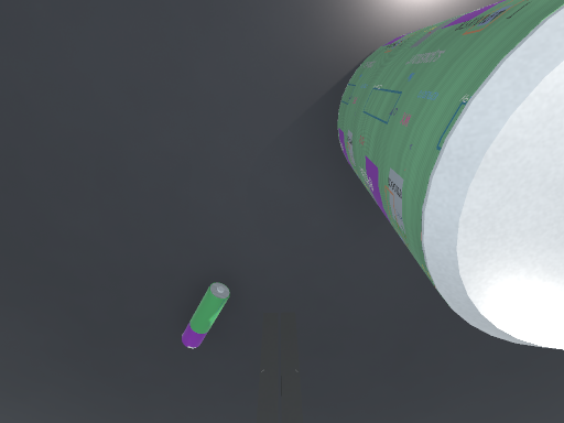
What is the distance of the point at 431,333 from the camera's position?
0.209 meters

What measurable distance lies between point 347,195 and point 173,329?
0.156 meters

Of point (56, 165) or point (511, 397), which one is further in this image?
point (511, 397)

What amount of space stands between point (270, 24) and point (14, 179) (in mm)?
163

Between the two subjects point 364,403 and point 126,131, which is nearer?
point 126,131

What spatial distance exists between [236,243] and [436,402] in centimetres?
21.7

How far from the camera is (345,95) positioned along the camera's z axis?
5.27 inches

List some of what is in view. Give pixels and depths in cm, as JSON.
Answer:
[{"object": "battery", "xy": [205, 314], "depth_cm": 18.6}, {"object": "can", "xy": [473, 160], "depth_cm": 4.6}]

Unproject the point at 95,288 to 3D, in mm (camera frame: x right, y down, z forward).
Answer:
(-125, 51, 197)

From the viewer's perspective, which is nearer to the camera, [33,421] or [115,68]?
[115,68]

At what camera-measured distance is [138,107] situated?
0.484 ft

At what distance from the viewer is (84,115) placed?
149mm

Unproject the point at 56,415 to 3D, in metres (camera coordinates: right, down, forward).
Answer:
(-0.198, 0.180, 0.258)

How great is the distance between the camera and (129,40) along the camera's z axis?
13.5cm

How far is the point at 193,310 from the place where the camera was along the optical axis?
0.204 metres

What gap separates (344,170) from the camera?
6.27 inches

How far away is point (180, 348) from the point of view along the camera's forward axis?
0.220m

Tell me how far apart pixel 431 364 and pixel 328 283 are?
4.39 inches
